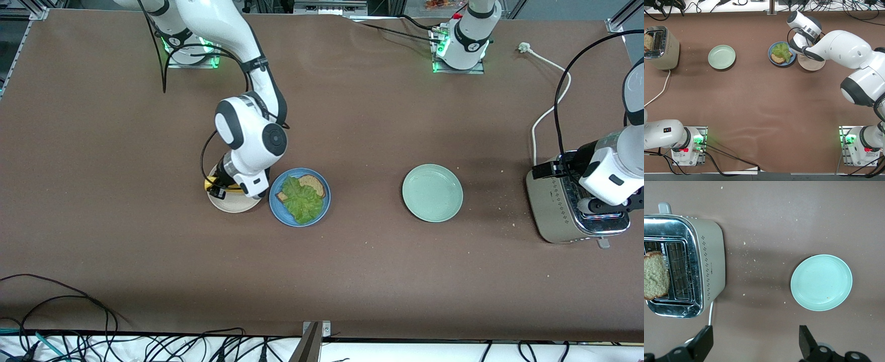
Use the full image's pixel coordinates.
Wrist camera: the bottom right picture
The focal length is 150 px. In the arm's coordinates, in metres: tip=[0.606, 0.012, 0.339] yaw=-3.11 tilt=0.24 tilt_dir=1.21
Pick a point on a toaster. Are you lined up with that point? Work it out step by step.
Toaster: pixel (685, 265)
Going straight down, the gripper lands at: (772, 259)
Error right in the picture ≈ -0.186 m
Error up in the picture ≈ 0.027 m (as if seen from straight overhead; perspective puts the point's pixel below the landing spot)
Picture right, in the arm's axes = (cos(yaw), sin(yaw)) = (cos(-3.11), sin(-3.11)) = (-1.000, -0.032)
Picture up, in the arm's axes = (-sin(yaw), cos(yaw)) = (0.032, -1.000)
Move = error right × picture right + error up × picture up = -0.186 × (-1.000, -0.032) + 0.027 × (0.032, -1.000) = (0.187, -0.021) m
New position = tip + move = (0.606, 0.012) + (0.187, -0.021) = (0.793, -0.009) m
Distance to move = √(0.187² + (-0.021)²) = 0.188 m
Lined up (within 0.02 m)? 0.188 ≥ 0.02, so no
